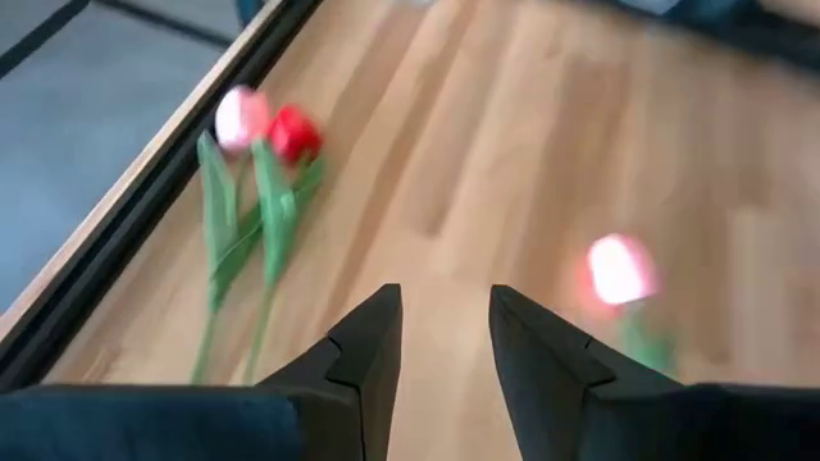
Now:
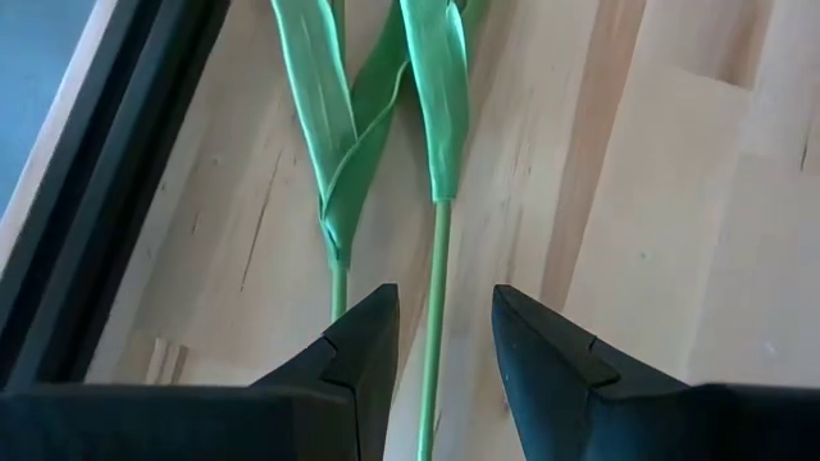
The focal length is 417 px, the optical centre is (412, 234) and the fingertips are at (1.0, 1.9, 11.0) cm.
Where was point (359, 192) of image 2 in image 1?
[231, 273]
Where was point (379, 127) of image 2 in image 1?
[248, 240]
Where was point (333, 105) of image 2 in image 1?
[225, 230]
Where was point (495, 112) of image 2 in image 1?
[307, 245]
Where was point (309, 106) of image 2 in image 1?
[213, 229]
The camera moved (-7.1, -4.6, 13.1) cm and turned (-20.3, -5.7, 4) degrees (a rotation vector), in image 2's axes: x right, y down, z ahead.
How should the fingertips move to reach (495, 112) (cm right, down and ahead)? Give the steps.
Match in image 1: (307, 245)
Lens distortion: small
Corrected for the turn = (307, 245) rotated by (20.3, 5.7, -4) degrees = (342, 100)
Parallax in x = 342 - 495 = -153 px
Pixels from centre = 342 - 412 = -70 px
Depth = (focal length · move right - pixels from centre · move ahead) / parallax = (417 · (-7.1) - (-70) · 13.1) / (-153) = (-2960.7 - (-917)) / (-153) = -2043.7 / (-153) = 13.4 cm
Right of the camera = (x - centre x) · depth / focal length = (495 - 412) · 13.4 / 417 = 2.7 cm
Down from the camera = (y - centre y) · depth / focal length = (112 - 234) · 13.4 / 417 = -3.9 cm
Offset = (right, down, depth) - fingertips = (2.7, -3.9, 13.4) - (1.0, 1.9, 11.0) = (1.7, -5.8, 2.4) cm
Is that point where the fingertips would close? no
